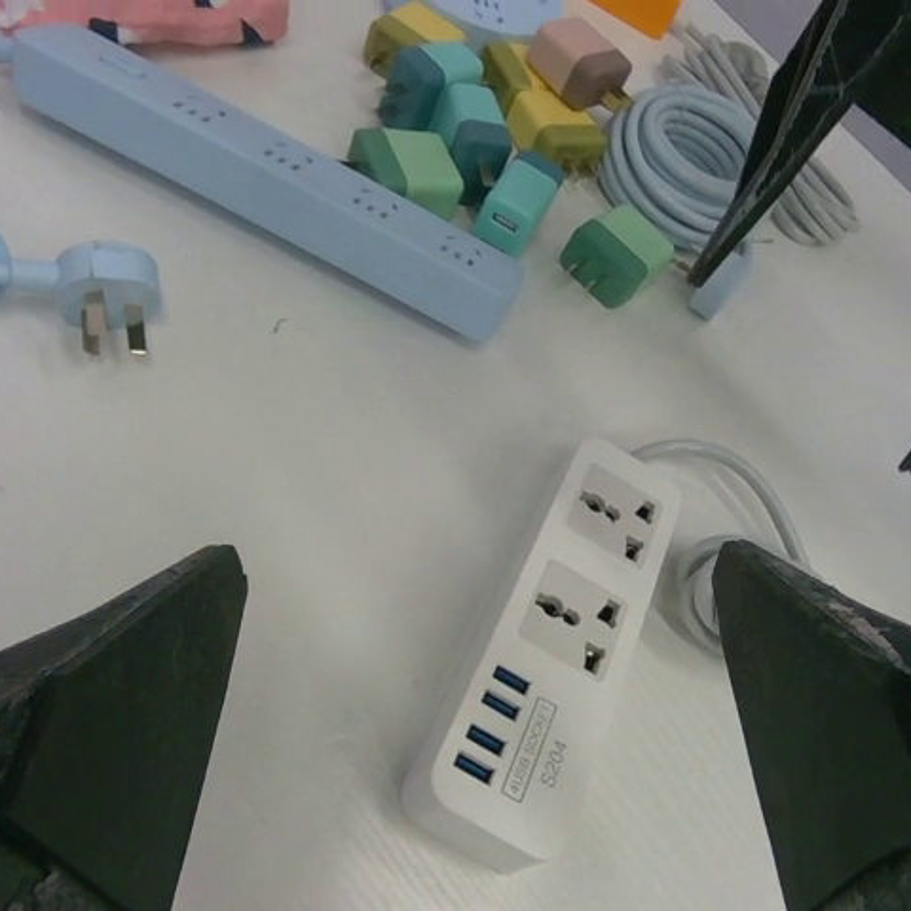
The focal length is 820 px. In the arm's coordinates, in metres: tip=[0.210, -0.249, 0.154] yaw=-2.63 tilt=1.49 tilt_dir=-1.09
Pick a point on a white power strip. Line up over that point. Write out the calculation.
White power strip: pixel (496, 782)
Spot straight below the gripper: (329, 759)
Gap right in the image ~ 0.046 m
Gap up in the image ~ -0.011 m
Image right, in the arm's axes = (cos(yaw), sin(yaw)) = (cos(-2.63), sin(-2.63)) = (-0.872, -0.490)
Image up, in the arm's axes = (-sin(yaw), cos(yaw)) = (0.490, -0.872)
Move = gap right * image right + gap up * image up = 0.046 * (-0.872, -0.490) + (-0.011) * (0.490, -0.872) = (-0.046, -0.013) m
Target = tip + move = (0.210, -0.249) + (-0.046, -0.013) = (0.164, -0.262) m
Length of the move = sqrt((-0.046)**2 + (-0.013)**2) = 0.048 m
Lined up before the move (within 0.02 m)? 0.048 >= 0.02, so no
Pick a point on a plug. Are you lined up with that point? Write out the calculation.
Plug: pixel (619, 251)
Spot straight below the gripper: (329, 759)
Gap right in the image ~ 0.115 m
Gap up in the image ~ 0.245 m
Image right, in the arm's axes = (cos(yaw), sin(yaw)) = (cos(-2.63), sin(-2.63)) = (-0.872, -0.490)
Image up, in the arm's axes = (-sin(yaw), cos(yaw)) = (0.490, -0.872)
Move = gap right * image right + gap up * image up = 0.115 * (-0.872, -0.490) + 0.245 * (0.490, -0.872) = (0.020, -0.270) m
Target = tip + move = (0.210, -0.249) + (0.020, -0.270) = (0.230, -0.519) m
Length of the move = sqrt(0.020**2 + (-0.270)**2) = 0.271 m
Lined up (within 0.02 m)? 0.271 >= 0.02, so no
